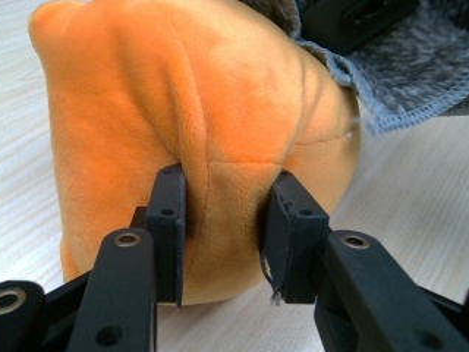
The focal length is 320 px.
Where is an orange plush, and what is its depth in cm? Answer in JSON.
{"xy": [185, 84], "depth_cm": 10.0}
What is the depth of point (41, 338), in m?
0.056
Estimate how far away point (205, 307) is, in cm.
14.5
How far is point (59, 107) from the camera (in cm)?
11.7
